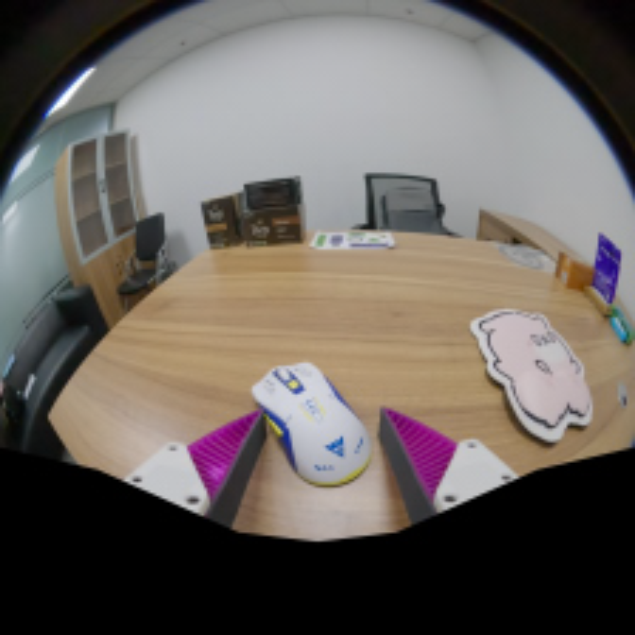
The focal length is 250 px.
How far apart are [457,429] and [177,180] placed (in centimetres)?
244.0

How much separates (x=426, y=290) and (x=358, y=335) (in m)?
0.162

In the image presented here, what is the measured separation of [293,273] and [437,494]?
42.7 centimetres

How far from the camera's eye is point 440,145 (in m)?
1.272

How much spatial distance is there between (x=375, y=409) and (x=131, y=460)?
0.804 feet

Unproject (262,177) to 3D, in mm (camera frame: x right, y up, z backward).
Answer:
(-423, 1060, -1639)

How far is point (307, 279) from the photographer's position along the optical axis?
1.406ft

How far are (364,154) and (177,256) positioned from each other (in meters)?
1.929

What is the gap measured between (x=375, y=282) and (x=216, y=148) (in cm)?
193.1

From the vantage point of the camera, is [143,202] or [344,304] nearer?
[344,304]

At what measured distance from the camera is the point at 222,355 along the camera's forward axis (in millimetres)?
279

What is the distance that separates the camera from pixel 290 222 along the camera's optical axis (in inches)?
22.53

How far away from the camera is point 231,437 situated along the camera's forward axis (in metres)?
0.119

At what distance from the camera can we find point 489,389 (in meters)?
0.201

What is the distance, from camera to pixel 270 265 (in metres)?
0.501

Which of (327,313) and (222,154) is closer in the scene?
(327,313)

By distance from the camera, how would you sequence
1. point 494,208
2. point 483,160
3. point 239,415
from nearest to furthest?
point 239,415, point 483,160, point 494,208

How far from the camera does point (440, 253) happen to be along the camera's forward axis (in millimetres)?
506

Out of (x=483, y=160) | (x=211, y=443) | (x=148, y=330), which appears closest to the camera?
(x=211, y=443)

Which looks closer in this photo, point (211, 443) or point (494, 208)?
point (211, 443)

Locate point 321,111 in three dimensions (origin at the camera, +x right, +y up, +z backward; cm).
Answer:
(2.6, 144.2, -129.3)

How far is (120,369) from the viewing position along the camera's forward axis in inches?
10.23

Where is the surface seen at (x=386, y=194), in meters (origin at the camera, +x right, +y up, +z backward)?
(0.357, 0.636, -1.142)
